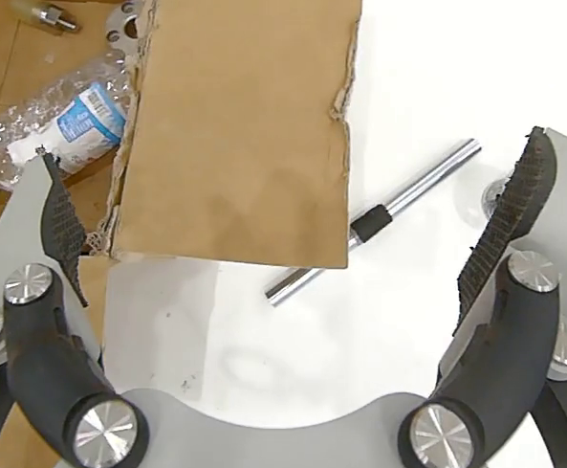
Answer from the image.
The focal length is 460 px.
- Depth of the surface at [140, 184] from the viewer?
- 0.251 m.
- If I'm looking through this camera, how far away is the metal rod at [378, 215]?
- 0.395 m.
- What is the depth separation between the surface at [272, 129] and the bottle at [54, 130], the farther of the two?
- 0.097 m.
- What distance is there between the bottle at [54, 130] and the metal rod at [378, 215]?
- 0.268 m.
- Please tell me the depth of the surface at [60, 48] as seen from the camera.
- 0.407 m.
- Next: the surface at [452, 254] or the surface at [165, 58], which is closer to the camera?
- The surface at [165, 58].
- Estimate the camera's range to the surface at [320, 149].
- 0.253 m.
- If I drew a straight line from the surface at [452, 254] to the surface at [136, 154], how long would it be?
- 0.286 m.
